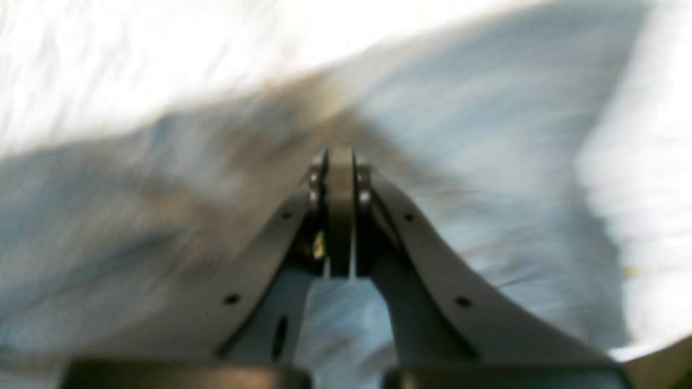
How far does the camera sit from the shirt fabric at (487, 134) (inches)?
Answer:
~6.8 in
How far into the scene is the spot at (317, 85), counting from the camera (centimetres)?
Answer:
~16.9 cm
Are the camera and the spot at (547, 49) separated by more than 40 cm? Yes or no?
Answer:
no
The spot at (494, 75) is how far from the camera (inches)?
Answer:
~6.6 in
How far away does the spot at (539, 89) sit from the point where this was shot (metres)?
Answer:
~0.169 m
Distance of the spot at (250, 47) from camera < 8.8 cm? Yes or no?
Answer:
no
